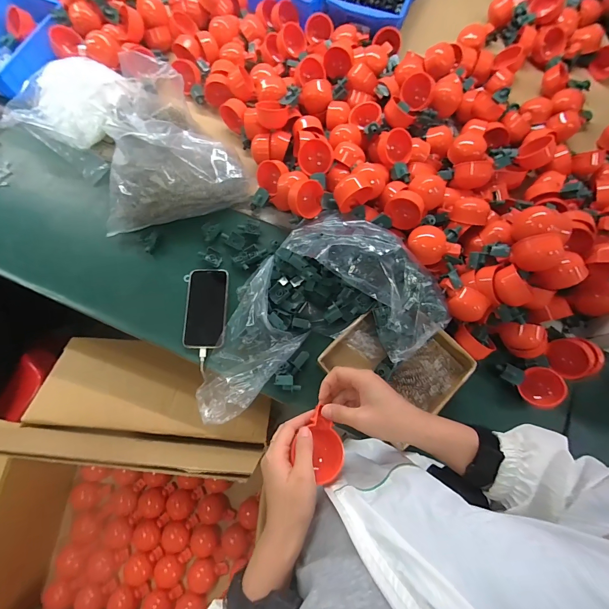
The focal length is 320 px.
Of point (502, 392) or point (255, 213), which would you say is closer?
point (502, 392)

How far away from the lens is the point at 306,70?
0.652 meters

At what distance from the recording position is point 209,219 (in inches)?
25.19

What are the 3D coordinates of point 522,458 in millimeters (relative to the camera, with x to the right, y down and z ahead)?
(217, 153, 320)

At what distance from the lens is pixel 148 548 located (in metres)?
0.708

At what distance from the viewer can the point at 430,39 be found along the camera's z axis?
2.467 ft

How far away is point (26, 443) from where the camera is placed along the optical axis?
0.582 metres

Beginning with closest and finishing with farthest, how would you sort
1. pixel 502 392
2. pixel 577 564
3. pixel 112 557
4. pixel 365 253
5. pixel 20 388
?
pixel 577 564 < pixel 365 253 < pixel 502 392 < pixel 112 557 < pixel 20 388

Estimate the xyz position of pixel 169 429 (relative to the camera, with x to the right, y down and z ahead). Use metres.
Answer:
(-0.264, 0.245, 0.632)

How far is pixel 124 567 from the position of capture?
69.5 cm

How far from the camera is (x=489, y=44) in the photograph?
2.516 feet

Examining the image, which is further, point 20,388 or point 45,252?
point 20,388

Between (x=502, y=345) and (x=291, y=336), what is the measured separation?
35.8 centimetres

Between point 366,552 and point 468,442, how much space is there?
0.499 feet

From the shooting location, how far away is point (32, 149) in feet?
2.244

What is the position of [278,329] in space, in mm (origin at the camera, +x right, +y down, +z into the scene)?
(-44, 42, 544)

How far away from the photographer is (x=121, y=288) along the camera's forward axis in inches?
23.95

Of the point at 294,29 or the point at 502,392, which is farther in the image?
the point at 294,29

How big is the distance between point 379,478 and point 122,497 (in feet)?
2.172

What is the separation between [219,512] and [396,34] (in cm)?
113.0

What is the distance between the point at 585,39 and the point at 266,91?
0.676m

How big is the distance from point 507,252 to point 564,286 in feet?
0.328

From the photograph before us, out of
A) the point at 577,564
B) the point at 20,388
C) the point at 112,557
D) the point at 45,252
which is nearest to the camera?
the point at 577,564
